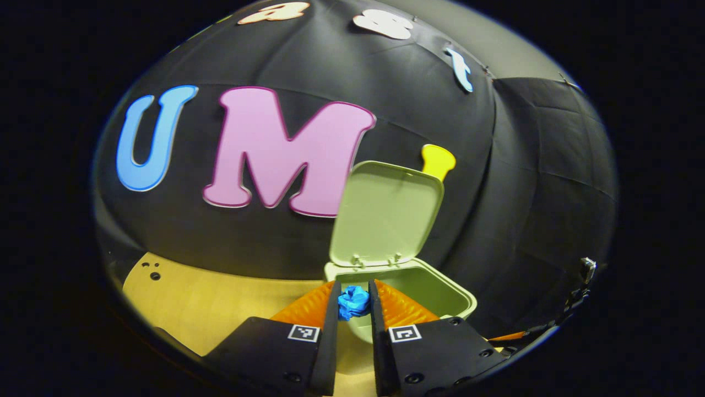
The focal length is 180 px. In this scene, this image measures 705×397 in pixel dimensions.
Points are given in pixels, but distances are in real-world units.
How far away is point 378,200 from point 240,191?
298mm

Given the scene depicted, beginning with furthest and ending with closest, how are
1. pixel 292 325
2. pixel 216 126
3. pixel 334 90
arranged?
1. pixel 334 90
2. pixel 216 126
3. pixel 292 325

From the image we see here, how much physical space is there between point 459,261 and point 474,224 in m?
0.199

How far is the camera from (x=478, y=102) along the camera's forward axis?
49.9cm

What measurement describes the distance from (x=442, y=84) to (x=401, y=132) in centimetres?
31.1

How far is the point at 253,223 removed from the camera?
1.228 feet

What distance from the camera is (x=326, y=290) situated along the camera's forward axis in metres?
0.124

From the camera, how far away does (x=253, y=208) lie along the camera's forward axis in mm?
361

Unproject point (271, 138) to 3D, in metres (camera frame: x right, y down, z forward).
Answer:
(-0.170, -0.156, 0.318)

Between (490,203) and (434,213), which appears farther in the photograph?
(490,203)

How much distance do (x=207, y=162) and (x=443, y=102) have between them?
697 mm

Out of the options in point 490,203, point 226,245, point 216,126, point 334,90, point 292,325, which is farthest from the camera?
point 490,203

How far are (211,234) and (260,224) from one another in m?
0.154

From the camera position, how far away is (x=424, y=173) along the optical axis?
10.58 inches

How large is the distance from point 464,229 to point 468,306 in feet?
1.947

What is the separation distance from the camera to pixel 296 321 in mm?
75

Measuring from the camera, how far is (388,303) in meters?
0.102

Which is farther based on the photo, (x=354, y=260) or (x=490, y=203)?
(x=490, y=203)

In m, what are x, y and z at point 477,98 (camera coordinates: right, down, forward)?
(0.557, -0.534, 0.492)

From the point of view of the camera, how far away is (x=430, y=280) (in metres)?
0.274

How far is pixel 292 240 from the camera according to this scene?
1.390 feet

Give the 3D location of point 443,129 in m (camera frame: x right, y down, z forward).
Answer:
(0.292, -0.273, 0.463)
